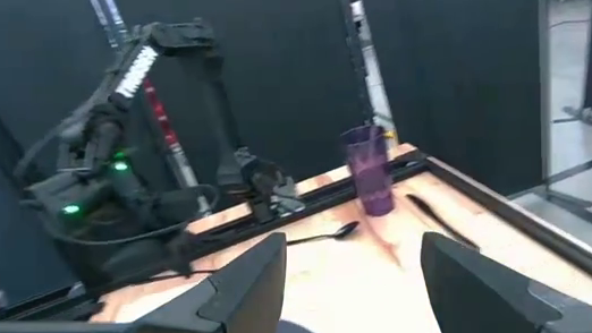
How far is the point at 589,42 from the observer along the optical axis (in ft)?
7.650

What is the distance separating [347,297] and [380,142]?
27.6 cm

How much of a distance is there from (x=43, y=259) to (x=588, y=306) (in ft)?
5.704

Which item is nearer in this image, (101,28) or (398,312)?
(398,312)

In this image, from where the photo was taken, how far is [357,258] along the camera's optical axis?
595 mm

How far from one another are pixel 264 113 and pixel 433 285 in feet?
4.693

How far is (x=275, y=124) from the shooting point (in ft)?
4.968

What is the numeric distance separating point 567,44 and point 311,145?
12.229 feet

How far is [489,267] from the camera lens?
76 mm

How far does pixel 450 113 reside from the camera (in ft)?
5.452

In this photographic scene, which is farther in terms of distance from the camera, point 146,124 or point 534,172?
point 534,172

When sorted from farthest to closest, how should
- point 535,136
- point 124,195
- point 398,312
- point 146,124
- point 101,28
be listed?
1. point 535,136
2. point 146,124
3. point 101,28
4. point 124,195
5. point 398,312

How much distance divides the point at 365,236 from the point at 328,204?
0.154 m

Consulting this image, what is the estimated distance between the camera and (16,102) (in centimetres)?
131.2

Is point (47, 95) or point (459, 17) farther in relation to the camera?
point (459, 17)

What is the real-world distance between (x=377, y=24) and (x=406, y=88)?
0.994 feet

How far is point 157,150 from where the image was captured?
147.3cm

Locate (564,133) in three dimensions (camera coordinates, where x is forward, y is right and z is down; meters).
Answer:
(2.367, 1.813, -0.227)

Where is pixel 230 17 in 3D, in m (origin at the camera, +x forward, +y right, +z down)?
(1.367, -0.233, -0.539)

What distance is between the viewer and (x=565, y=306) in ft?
0.193

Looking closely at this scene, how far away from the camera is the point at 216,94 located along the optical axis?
0.679m

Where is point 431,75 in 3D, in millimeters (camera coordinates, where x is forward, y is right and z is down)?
(1603, 600, -402)

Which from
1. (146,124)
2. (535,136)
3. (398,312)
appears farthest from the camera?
(535,136)
